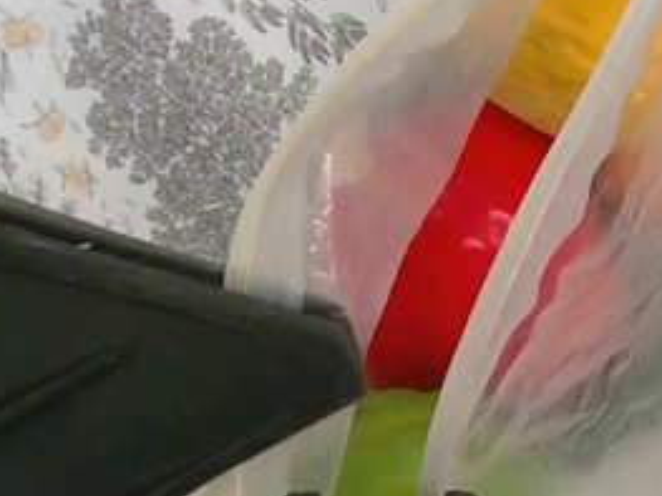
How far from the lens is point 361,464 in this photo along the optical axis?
207 mm

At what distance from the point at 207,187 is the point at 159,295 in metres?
0.297

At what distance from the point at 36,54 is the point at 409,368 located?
1.037 feet

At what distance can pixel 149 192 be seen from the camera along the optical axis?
1.460 ft

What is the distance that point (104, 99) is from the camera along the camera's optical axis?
458 mm

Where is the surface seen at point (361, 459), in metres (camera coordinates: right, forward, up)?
(0.006, 0.208, -0.045)

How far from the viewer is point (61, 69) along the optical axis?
18.46 inches

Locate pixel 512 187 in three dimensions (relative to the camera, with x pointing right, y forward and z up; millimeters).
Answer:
(40, 217, 13)

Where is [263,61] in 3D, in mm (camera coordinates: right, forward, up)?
(-27, 424, 75)

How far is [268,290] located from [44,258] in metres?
0.036

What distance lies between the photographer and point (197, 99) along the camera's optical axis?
1.432 ft

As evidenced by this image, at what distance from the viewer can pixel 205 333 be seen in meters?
0.141

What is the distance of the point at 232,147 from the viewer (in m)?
0.428

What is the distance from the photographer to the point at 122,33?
45.5cm

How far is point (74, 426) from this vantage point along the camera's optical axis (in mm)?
138
